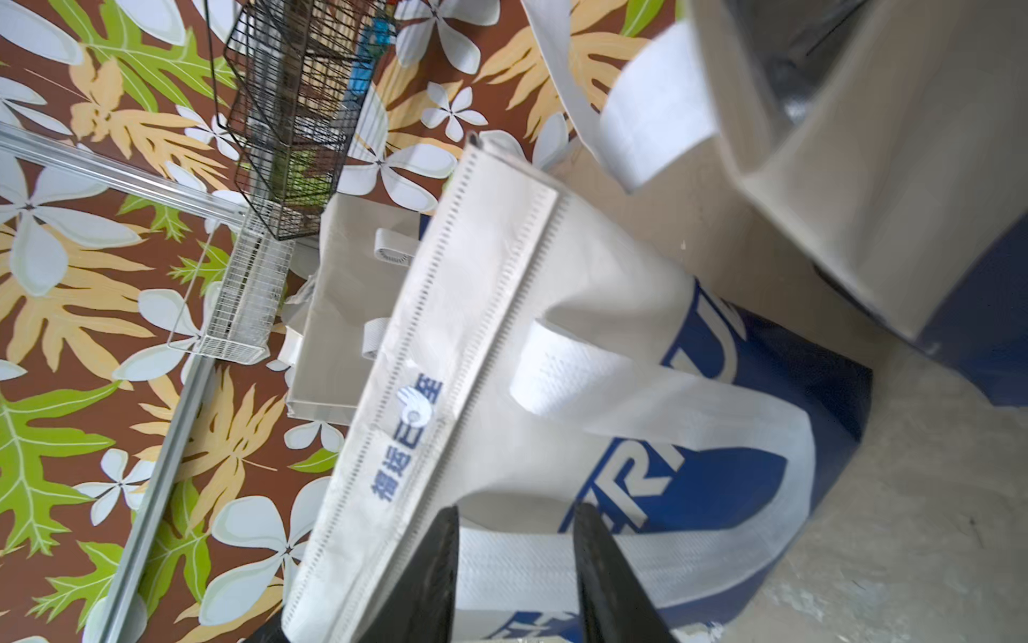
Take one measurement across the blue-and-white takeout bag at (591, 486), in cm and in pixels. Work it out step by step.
Real size ≈ 19.2 cm
Edge pixels: (368, 382), (769, 569)
Size in the image = √((769 − 368)² + (569 − 382)²) = 442 px
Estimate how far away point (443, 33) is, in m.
0.45
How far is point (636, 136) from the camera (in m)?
0.10
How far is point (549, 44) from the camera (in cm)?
17.2
